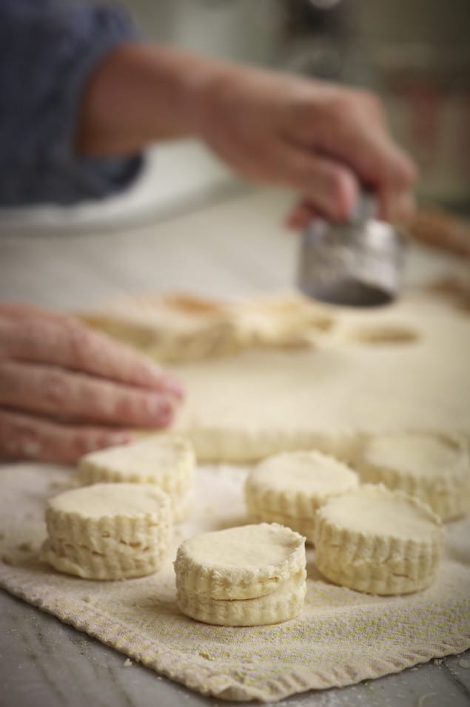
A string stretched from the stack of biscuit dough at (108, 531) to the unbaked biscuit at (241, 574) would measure 7.3 cm.
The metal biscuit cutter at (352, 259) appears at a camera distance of 83.3 cm.
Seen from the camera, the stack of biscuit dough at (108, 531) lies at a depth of 63.9 cm.
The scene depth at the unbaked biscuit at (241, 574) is 60.3 cm.
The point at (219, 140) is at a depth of 92.2 cm.
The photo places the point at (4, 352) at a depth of 74.3 cm.
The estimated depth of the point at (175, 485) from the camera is 68.7 cm.
